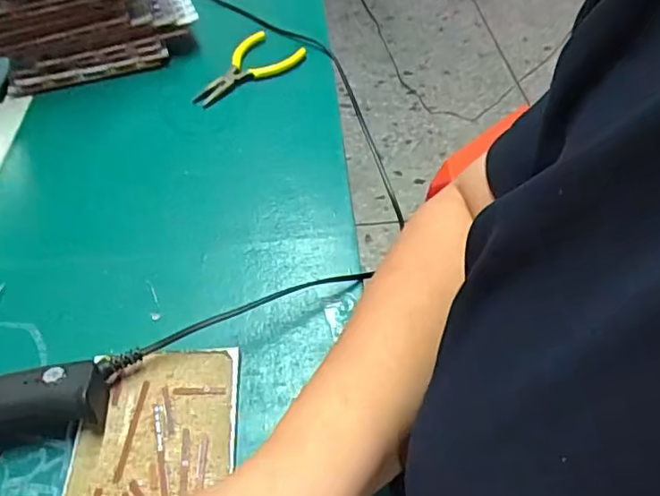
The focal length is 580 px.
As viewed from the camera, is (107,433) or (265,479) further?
(107,433)

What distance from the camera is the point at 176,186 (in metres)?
0.479

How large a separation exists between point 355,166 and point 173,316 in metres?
1.415

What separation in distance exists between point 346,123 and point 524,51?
832mm

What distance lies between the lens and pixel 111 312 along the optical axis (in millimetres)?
395

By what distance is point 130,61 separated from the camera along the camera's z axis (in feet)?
1.943

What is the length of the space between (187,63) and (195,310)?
12.71 inches

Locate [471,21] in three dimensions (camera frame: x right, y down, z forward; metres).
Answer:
(0.580, -0.923, 2.358)

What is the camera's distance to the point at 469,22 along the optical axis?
2346 millimetres

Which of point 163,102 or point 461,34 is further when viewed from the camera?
point 461,34

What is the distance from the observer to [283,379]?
0.358 metres

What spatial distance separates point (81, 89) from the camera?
1.901 ft

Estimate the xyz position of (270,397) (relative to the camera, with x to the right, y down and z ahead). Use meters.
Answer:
(-0.036, 0.090, 0.350)

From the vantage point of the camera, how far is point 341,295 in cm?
39.8

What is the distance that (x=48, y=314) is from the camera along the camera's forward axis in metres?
0.394

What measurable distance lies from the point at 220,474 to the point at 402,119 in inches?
64.60

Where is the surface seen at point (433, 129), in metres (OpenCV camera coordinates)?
(0.319, -0.366, 1.783)

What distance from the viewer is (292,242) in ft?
1.418

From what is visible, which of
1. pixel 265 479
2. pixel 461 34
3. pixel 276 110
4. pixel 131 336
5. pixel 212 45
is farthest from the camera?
pixel 461 34

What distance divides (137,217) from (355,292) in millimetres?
186

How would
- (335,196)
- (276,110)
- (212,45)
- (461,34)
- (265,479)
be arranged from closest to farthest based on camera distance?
(265,479), (335,196), (276,110), (212,45), (461,34)

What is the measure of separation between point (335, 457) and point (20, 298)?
28.8 centimetres

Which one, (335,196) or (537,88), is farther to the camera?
(537,88)
